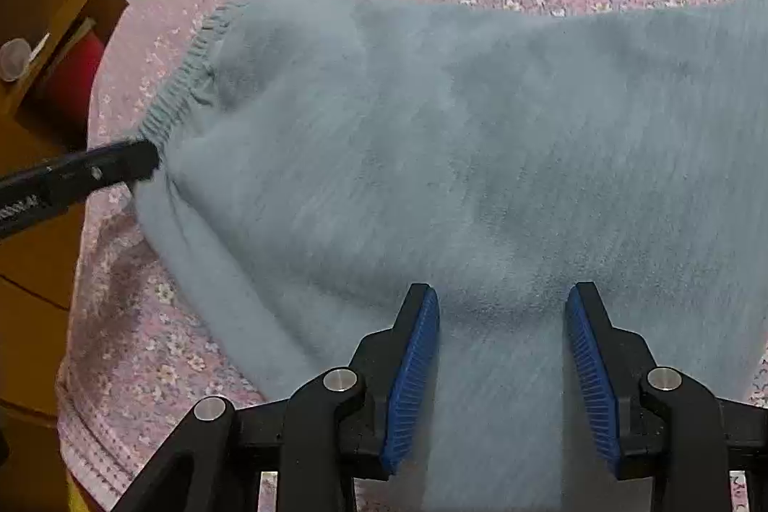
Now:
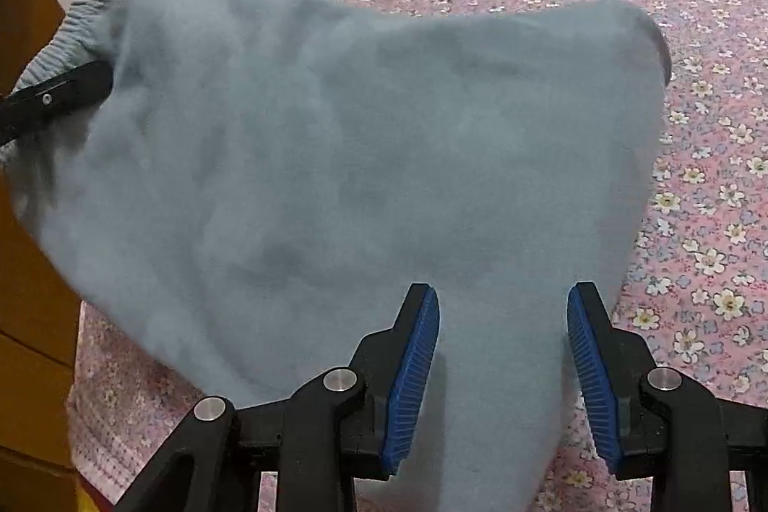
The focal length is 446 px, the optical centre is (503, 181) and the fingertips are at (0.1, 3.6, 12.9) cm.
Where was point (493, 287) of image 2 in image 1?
[628, 312]
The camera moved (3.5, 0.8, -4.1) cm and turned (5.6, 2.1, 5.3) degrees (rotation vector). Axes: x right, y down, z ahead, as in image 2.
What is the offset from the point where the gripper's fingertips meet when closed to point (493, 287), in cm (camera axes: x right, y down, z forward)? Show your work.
Same point in image 1: (628, 312)
Lens distortion: small
With the camera's turn undone = (628, 312) rotated by (-5.6, -2.1, -5.3) degrees = (628, 347)
Parallax in x = 628 − 493 = 135 px
Pixels from centre = 628 − 503 = 125 px
Depth = (focal length × move right − pixels from centre × move ahead) / parallax = (446 × 3.5 − 125 × (-4.1)) / 135 = (1561 − (-512.5)) / 135 = 2073.5 / 135 = 15.4 cm
Right of the camera = (x − centre x) × depth / focal length = (493 − 503) × 15.4 / 446 = -0.3 cm
Down from the camera = (y − centre y) × depth / focal length = (287 − 181) × 15.4 / 446 = 3.7 cm
From the fingertips = (right, down, depth) − fingertips = (-0.3, 3.7, 15.4) − (0.1, 3.6, 12.9) = (-0.4, 0.1, 2.5) cm
Between the fingers? no
